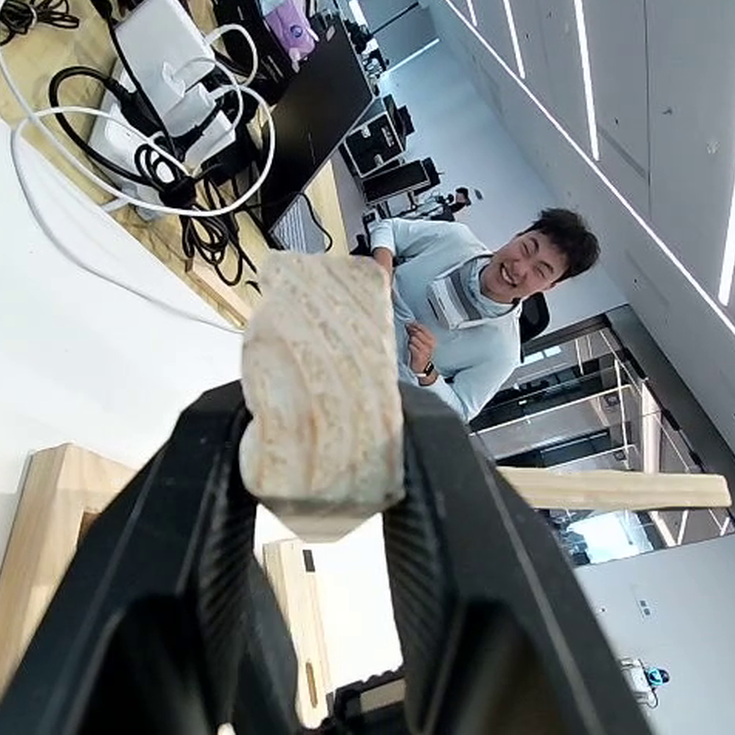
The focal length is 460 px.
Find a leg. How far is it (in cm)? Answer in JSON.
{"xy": [317, 388], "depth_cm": 7.0}
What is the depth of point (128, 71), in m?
0.44
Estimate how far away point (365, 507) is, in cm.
6.6
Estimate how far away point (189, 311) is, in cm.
46.3
